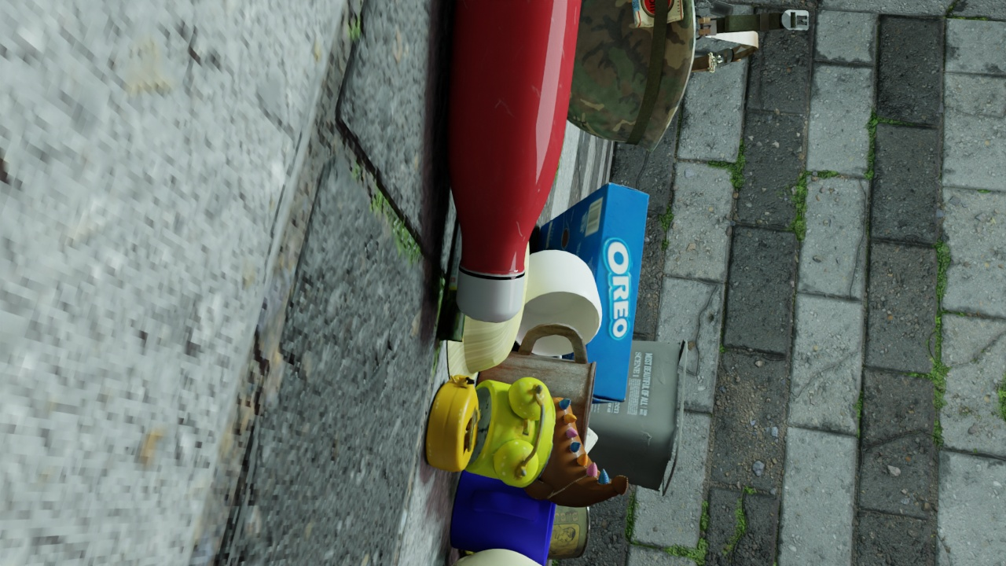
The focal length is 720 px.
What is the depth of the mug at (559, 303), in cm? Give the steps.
Edge pixels: (556, 249), (556, 356)
True size ≈ 10.7 cm
Apparent size = 356 − 249 = 107 px
Depth = focal length × true size / apparent size = 720 × 10.7 / 107 = 72.0 cm
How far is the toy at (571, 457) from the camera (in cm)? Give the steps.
Edge pixels: (568, 398), (537, 499)
True size ≈ 8.7 cm
Apparent size = √((568 − 537)² + (499 − 398)²) = 106 px
Depth = focal length × true size / apparent size = 720 × 8.7 / 106 = 59.1 cm
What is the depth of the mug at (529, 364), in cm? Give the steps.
Edge pixels: (477, 377), (587, 441)
True size ≈ 12.1 cm
Apparent size = √((587 − 477)² + (441 − 377)²) = 127 px
Depth = focal length × true size / apparent size = 720 × 12.1 / 127 = 68.6 cm
